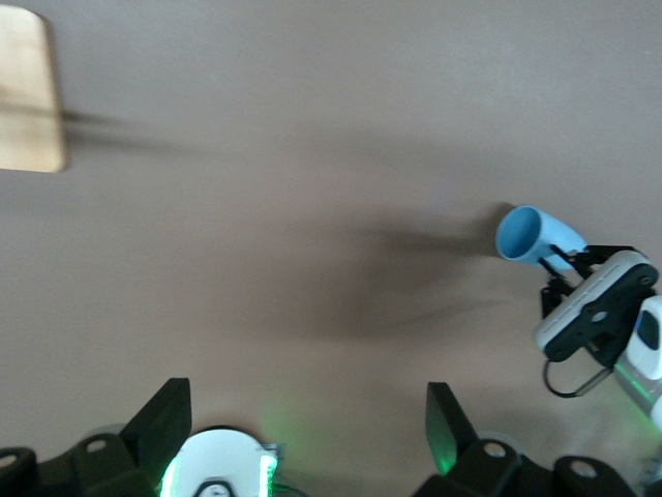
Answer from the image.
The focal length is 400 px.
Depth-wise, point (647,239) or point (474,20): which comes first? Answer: point (474,20)
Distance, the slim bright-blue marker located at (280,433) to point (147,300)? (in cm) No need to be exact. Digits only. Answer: No slim bright-blue marker in this image.
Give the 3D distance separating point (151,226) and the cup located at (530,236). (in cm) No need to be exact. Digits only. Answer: 50
